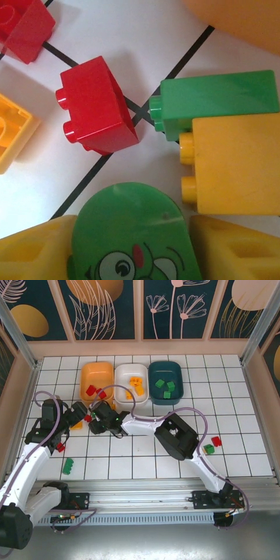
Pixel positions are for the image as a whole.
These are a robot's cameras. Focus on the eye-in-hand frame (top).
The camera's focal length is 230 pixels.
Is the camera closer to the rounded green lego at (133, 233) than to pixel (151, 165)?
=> Yes
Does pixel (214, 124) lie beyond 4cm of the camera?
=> Yes
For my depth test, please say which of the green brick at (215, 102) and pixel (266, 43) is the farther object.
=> Pixel (266, 43), by depth.
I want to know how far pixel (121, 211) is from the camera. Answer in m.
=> 0.075m from the camera.
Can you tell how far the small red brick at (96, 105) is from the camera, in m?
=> About 0.088m.
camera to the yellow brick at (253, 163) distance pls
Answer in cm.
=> Somewhere near 7.3cm.
